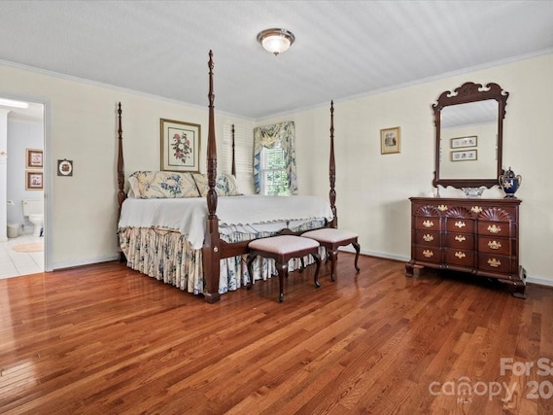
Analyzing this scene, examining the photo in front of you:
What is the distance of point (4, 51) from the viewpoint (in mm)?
3174

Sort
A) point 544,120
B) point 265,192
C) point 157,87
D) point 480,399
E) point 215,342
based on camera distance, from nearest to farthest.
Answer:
point 480,399
point 215,342
point 544,120
point 157,87
point 265,192

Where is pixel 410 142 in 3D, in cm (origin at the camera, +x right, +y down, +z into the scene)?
(178, -86, 391)

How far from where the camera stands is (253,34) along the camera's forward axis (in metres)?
2.73

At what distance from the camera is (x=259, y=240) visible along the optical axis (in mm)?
2985

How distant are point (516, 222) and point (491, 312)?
97 centimetres

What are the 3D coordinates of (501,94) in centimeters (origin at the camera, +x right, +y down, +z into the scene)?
(246, -123, 319)

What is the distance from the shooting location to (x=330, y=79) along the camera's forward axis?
12.5 ft

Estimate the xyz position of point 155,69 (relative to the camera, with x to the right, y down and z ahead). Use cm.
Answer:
(-139, -160, 357)

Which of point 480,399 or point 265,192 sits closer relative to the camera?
point 480,399

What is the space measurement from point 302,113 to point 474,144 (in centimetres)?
274

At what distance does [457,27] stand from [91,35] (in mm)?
3241

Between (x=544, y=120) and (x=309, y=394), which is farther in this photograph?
(x=544, y=120)

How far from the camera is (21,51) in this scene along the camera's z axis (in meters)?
3.15

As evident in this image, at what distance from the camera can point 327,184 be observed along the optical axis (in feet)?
16.2

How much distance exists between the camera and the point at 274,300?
2.69m

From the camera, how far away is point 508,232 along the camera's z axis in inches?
109

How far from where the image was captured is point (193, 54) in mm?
3173

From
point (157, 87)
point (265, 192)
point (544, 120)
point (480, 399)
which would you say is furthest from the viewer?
point (265, 192)

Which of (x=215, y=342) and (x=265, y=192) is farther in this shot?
(x=265, y=192)

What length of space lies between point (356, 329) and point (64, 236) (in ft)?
12.1

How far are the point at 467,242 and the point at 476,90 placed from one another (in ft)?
5.79

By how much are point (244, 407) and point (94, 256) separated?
3.60 meters
